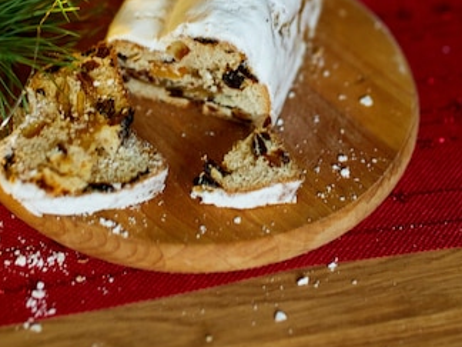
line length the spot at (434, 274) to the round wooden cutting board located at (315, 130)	4.9 inches
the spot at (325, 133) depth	34.0 inches
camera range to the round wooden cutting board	34.1 inches
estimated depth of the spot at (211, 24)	32.7 inches
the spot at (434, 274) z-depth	31.2 inches
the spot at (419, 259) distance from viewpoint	31.6 inches
